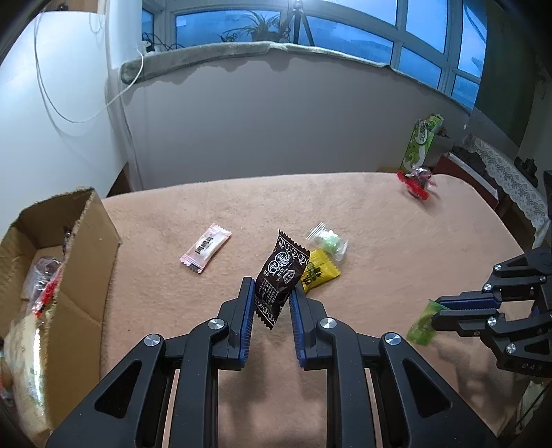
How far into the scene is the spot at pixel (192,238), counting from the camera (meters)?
Around 0.18 m.
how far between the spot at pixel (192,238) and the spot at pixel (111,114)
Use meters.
Around 0.56 m.
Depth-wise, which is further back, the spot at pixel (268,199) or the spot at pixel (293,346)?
The spot at pixel (268,199).
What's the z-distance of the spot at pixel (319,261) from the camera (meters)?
Around 0.17 m.
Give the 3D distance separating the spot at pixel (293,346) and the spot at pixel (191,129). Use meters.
Around 0.63 m.
